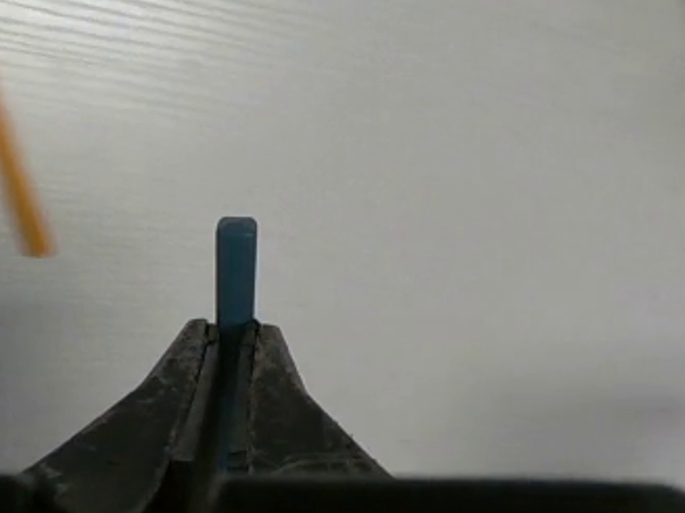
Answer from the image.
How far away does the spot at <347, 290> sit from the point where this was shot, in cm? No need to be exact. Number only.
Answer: 31
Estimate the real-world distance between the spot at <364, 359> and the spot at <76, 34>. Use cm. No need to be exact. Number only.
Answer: 16
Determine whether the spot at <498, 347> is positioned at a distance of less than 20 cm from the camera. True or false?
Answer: false
